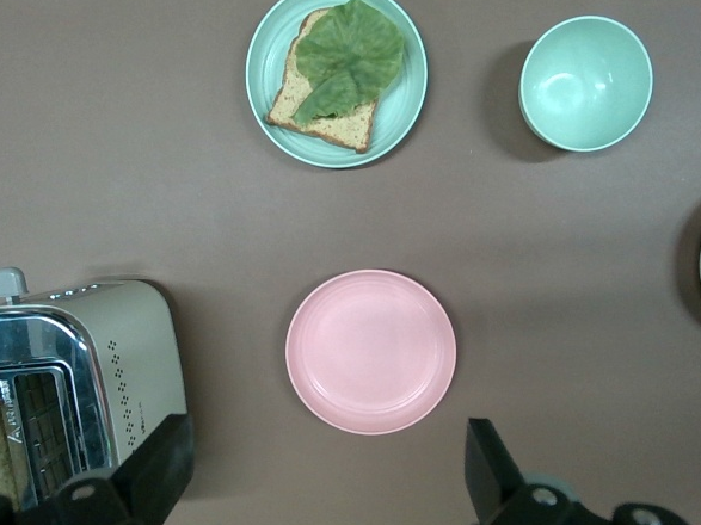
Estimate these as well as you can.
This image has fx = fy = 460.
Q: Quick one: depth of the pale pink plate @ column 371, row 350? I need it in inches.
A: 22.0
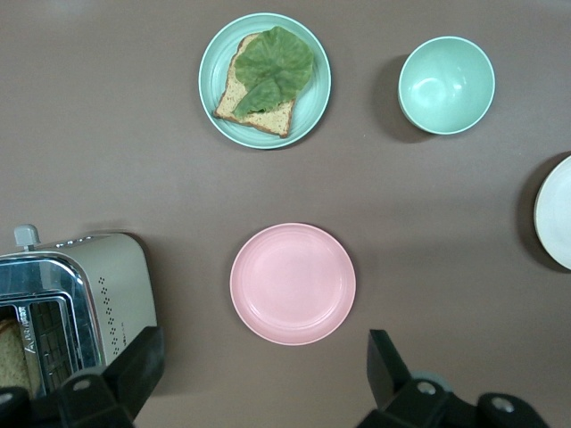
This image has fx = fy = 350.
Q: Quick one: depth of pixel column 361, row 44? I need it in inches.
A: 21.0
